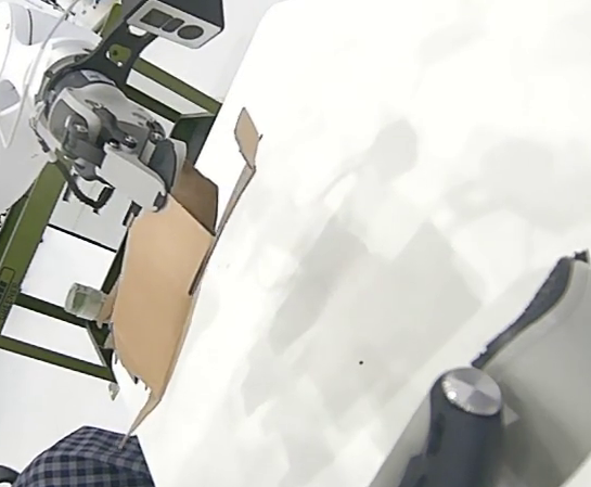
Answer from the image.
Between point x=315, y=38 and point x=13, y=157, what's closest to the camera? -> Point x=13, y=157, by the look of it.
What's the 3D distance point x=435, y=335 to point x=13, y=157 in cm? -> It comes to 36.6 cm.
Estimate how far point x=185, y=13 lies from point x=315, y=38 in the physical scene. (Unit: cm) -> They're about 30.7 cm apart.
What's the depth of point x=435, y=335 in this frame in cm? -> Depth: 35.3 cm.
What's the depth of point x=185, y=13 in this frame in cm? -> It's about 32.3 cm away.
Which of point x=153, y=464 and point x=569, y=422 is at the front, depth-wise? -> It looks like point x=569, y=422 is nearer.
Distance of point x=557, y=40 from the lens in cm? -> Estimated at 34.8 cm.
